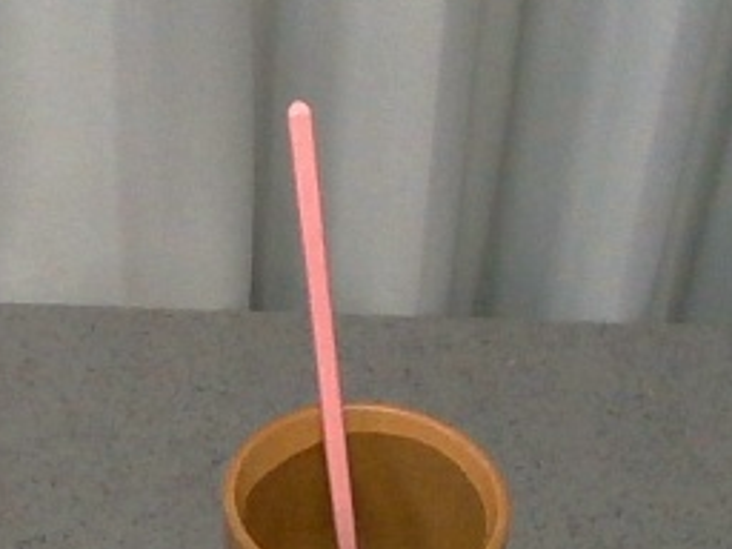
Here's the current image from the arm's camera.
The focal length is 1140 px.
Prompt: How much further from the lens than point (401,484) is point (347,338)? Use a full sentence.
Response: Point (347,338) is more remote from the camera than point (401,484) by 25.5 centimetres.

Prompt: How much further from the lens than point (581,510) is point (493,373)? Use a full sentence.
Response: Point (493,373) is more remote from the camera than point (581,510) by 8.7 centimetres.

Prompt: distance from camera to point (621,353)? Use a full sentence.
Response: Measured from the camera, point (621,353) is 63.2 centimetres away.

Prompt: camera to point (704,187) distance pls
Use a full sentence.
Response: In camera coordinates, point (704,187) has a depth of 68.4 centimetres.

